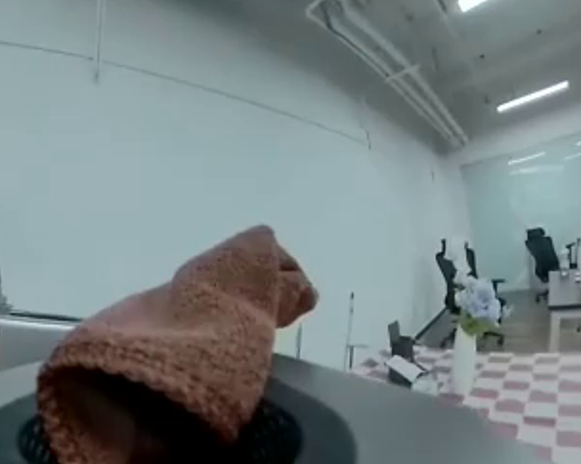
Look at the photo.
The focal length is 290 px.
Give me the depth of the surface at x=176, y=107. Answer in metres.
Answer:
1.305 m
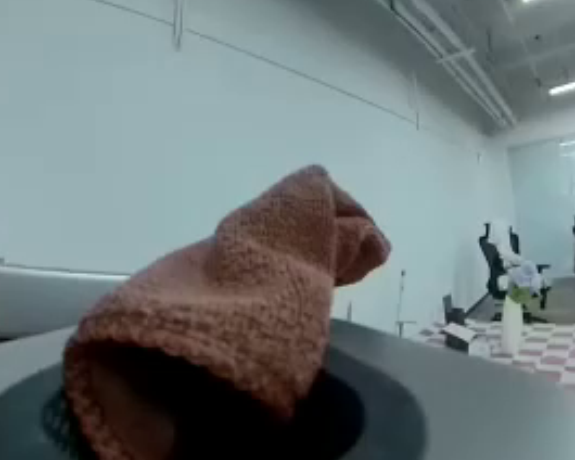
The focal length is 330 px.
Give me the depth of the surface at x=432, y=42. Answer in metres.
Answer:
2.579 m
